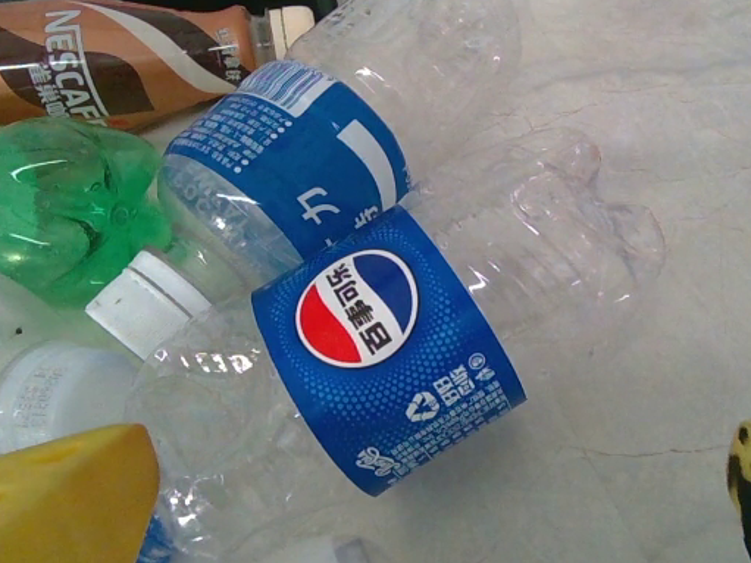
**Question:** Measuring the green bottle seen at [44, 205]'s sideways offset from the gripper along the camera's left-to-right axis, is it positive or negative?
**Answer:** negative

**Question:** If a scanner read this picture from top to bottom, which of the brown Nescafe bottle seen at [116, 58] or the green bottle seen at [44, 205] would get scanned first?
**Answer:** the brown Nescafe bottle

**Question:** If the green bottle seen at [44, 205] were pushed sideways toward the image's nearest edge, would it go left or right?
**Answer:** left

